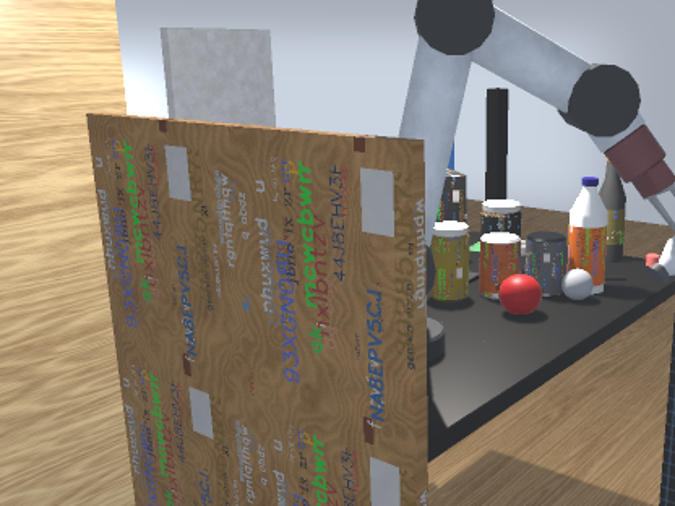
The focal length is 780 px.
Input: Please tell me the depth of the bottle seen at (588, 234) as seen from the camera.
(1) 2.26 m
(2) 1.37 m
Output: (2)
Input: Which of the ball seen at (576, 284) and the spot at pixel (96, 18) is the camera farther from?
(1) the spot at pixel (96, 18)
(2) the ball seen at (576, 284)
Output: (1)
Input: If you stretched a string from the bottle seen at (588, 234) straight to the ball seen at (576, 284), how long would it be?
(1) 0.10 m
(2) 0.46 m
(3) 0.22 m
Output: (1)
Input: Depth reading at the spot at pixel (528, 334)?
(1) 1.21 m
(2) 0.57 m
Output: (1)
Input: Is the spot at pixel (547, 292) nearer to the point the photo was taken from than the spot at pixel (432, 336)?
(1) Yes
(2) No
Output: (2)
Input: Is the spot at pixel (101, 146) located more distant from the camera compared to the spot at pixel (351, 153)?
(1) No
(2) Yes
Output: (2)
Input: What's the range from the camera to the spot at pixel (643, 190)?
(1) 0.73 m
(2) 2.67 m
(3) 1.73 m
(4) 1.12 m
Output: (4)
